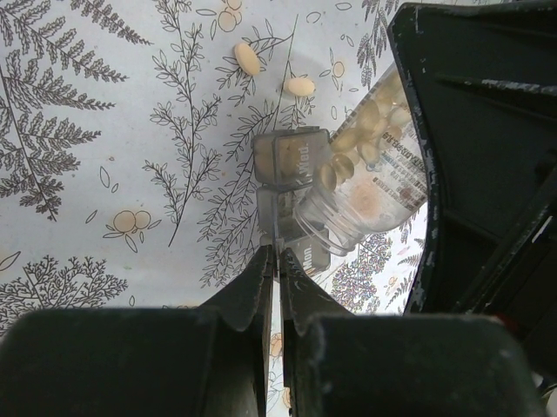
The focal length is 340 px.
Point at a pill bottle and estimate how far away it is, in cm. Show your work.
Position in the image: (370, 187)
Endpoints: (333, 135), (419, 206)
Size in the image = sqrt((419 - 333)**2 + (206 - 135)**2) = 112 px
True size ~ 4.9 cm
Distance from the camera = focal length * true size / size in the image = 340 * 4.9 / 112 = 14.9 cm
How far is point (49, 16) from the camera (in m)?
0.12
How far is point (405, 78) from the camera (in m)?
0.12
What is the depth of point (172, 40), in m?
0.15
